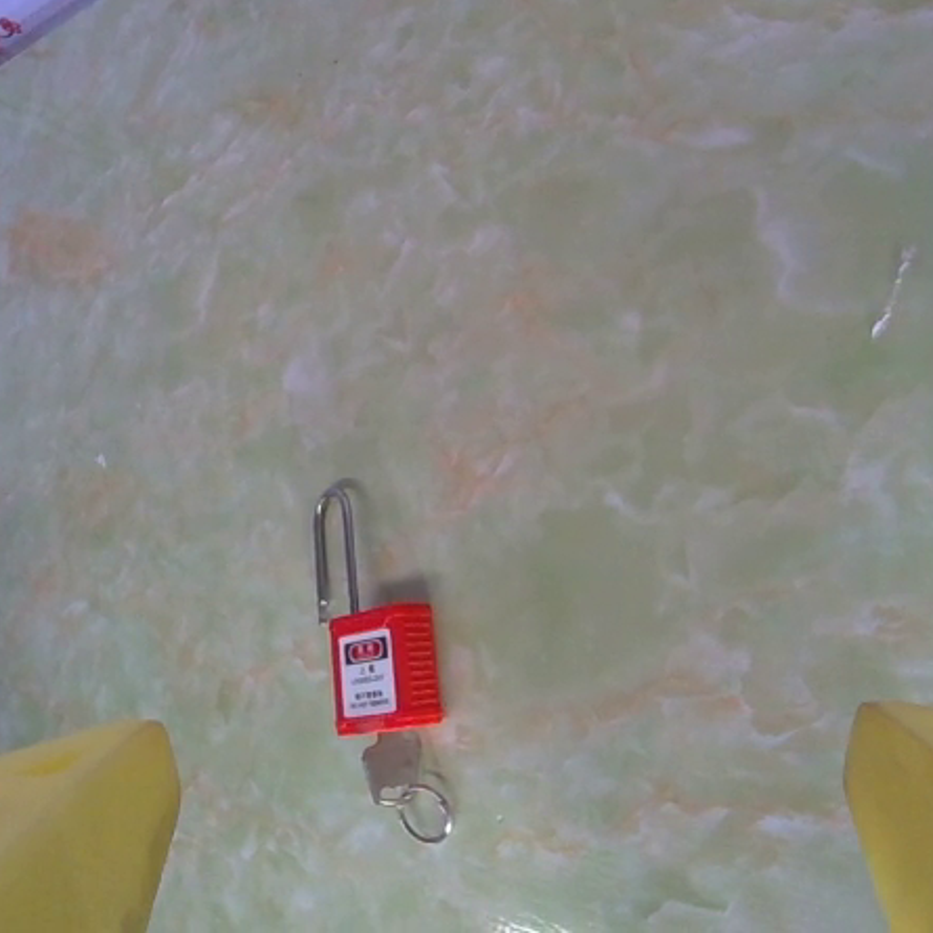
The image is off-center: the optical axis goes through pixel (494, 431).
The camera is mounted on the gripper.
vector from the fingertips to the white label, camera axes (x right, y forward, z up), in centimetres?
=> (-5.1, 21.8, -4.7)
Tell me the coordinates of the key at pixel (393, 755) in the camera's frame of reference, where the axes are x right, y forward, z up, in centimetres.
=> (-3.8, 30.4, -12.1)
